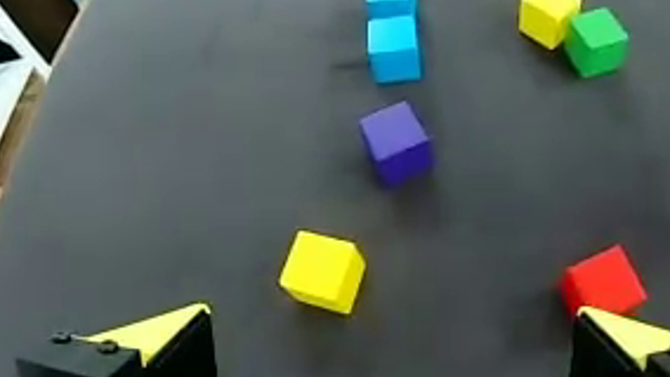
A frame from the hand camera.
true width of the small purple cube at [397, 140]: 1.2in.
farthest of the small purple cube at [397, 140] and the blue cube at [392, 34]: The blue cube.
